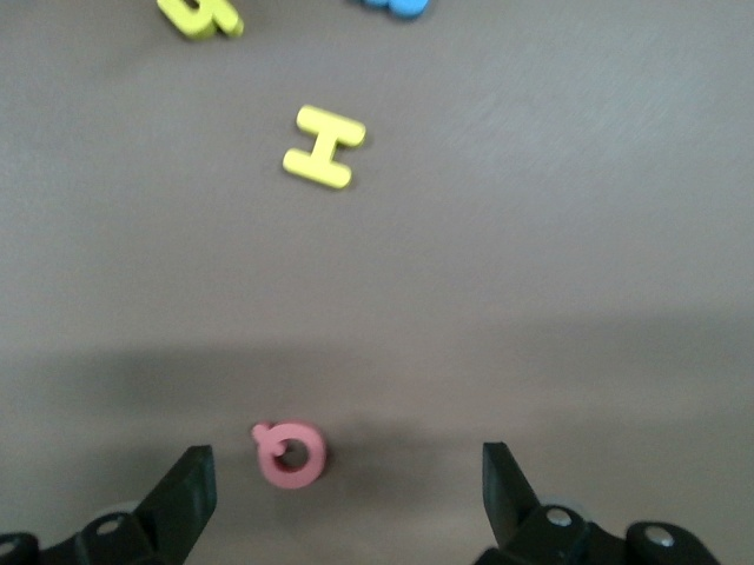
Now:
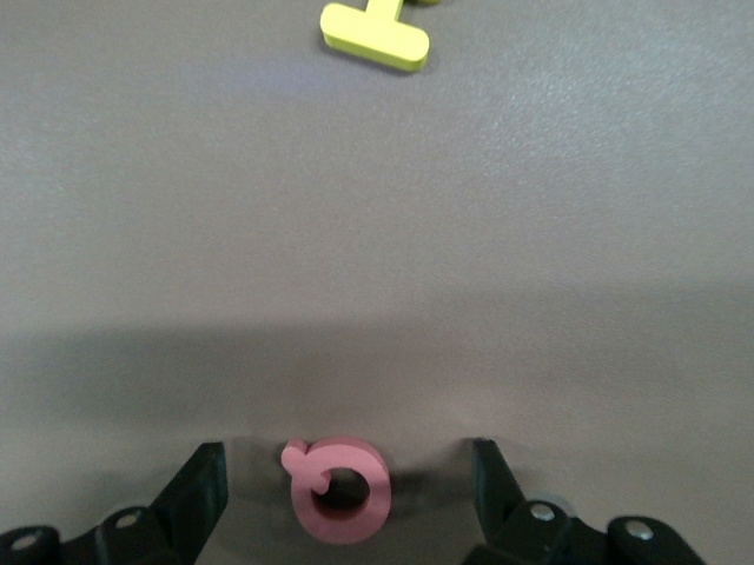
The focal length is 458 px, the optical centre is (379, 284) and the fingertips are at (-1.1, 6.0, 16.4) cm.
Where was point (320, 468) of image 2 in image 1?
[278, 439]
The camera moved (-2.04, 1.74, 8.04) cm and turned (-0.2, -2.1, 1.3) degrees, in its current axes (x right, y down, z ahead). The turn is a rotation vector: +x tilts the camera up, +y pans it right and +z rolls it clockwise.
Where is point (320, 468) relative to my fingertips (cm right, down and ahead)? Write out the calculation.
In image 1: (278, 439)
Lens distortion: small
Without the rotation = (278, 439) rotated by (0.2, 2.1, -1.3) degrees = (299, 438)
Parallax in y = 438 - 468 = -30 px
Pixels from centre = 438 - 284 = 154 px
Depth = (focal length * move down - pixels from centre * move ahead) / parallax = (458 * 1.74 - 154 * 8.04) / (-30) = (796.92 - 1238.16) / (-30) = -441.24 / (-30) = 14.7 cm
Right of the camera = (x - centre x) * depth / focal length = (320 - 379) * 14.7 / 458 = -1.9 cm
Down from the camera = (y - centre y) * depth / focal length = (468 - 284) * 14.7 / 458 = 5.9 cm
From the fingertips = (right, down, depth) - fingertips = (-1.9, 5.9, 14.7) - (-1.1, 6.0, 16.4) = (-0.8, -0.1, -1.7) cm
Between the fingers? yes
